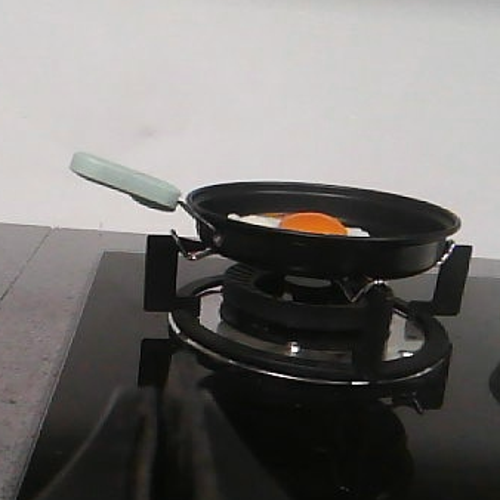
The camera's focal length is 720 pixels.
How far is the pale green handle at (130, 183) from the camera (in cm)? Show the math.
Actual size ≈ 6.4 cm
Edges: (71, 159), (178, 202)
Apparent size = √((178 - 71)² + (202 - 159)²) = 115 px
Distance = focal length × actual size / apparent size = 720 × 6.4 / 115 = 40.1 cm
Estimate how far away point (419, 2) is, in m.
0.68
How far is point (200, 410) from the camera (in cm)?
10.9
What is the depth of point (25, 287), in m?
0.55
